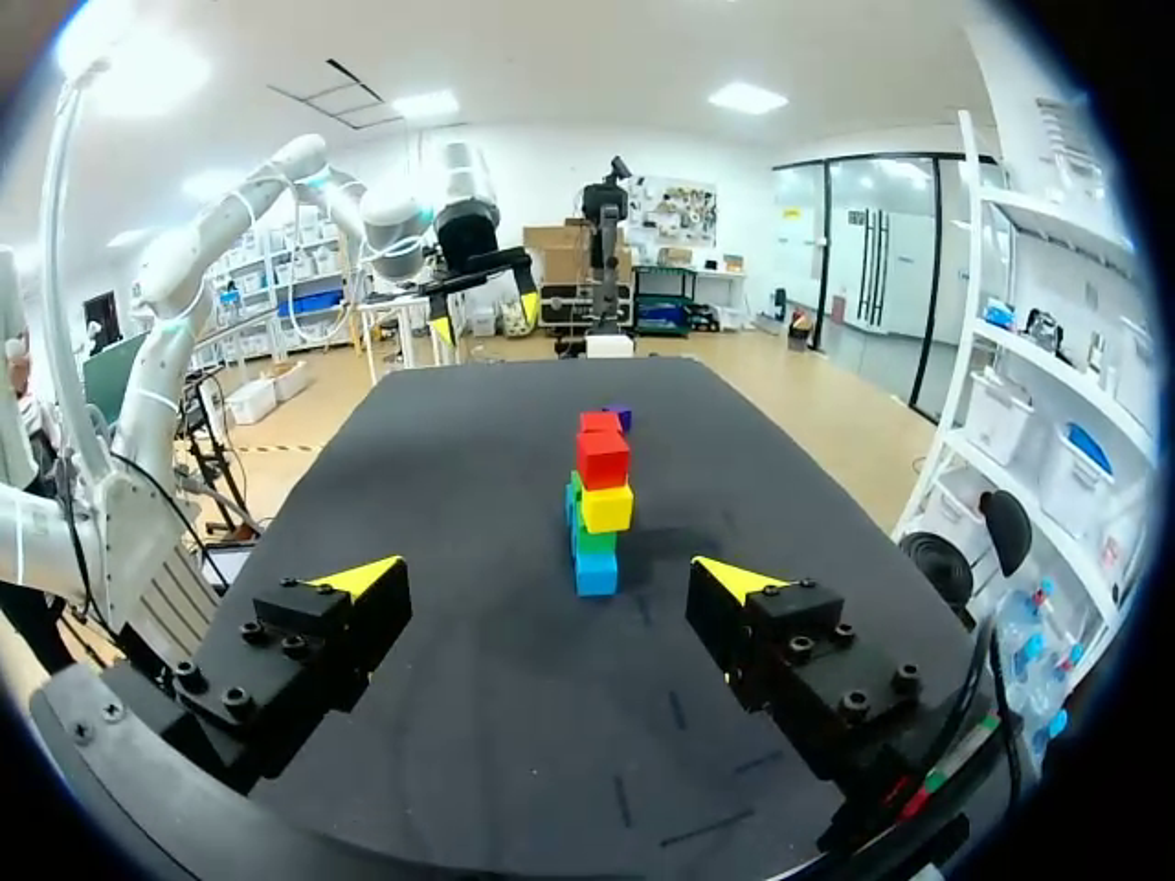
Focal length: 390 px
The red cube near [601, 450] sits 10 in from the camera.
